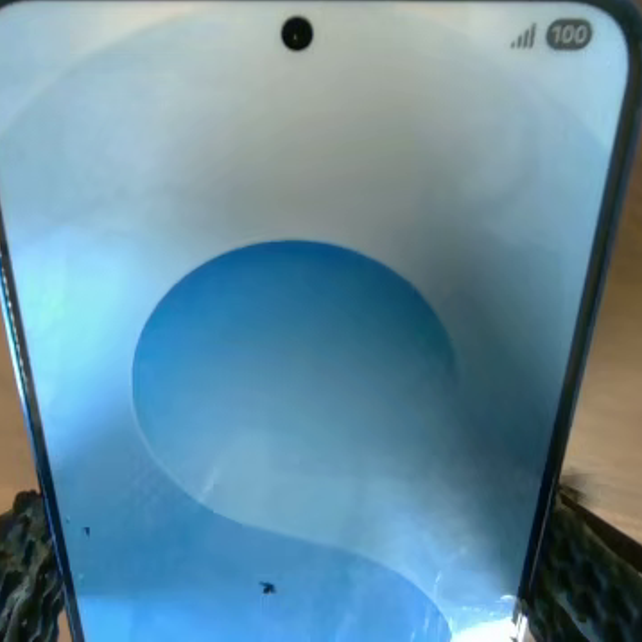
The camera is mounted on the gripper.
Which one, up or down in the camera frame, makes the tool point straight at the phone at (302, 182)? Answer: Move up in the image.
